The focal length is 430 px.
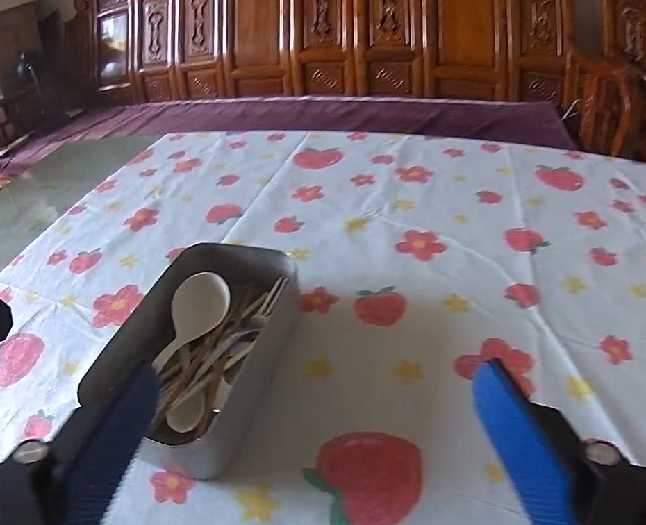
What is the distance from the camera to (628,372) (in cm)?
29.6

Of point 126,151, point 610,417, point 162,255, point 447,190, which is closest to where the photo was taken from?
point 610,417

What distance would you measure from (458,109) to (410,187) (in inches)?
27.20

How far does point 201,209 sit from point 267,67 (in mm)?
995

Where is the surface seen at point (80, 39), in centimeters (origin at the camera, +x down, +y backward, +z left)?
(-101.7, -154.2, 111.6)

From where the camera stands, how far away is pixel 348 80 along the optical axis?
51.27 inches

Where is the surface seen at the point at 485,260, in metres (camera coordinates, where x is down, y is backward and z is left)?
(-0.002, -0.437, -0.174)

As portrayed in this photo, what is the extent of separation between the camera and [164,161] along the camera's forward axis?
73.4 centimetres

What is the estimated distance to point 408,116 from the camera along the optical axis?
1.098 m

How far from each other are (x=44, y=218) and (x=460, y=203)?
0.662m

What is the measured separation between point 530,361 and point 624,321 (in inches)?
4.81

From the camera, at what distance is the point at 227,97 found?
1.453 meters

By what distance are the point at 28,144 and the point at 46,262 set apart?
1.255m

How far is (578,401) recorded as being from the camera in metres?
0.287

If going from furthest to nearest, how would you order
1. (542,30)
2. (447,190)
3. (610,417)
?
(542,30)
(447,190)
(610,417)

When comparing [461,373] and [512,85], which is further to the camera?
[512,85]

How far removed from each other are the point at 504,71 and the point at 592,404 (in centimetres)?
114.5

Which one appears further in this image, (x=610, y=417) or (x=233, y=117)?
(x=233, y=117)

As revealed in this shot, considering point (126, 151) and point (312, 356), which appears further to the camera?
point (126, 151)

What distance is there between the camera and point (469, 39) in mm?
1125

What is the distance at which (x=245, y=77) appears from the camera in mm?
1404

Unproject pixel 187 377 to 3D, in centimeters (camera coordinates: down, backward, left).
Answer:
(9.6, -33.5, 11.2)

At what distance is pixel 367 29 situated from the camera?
3.974 ft
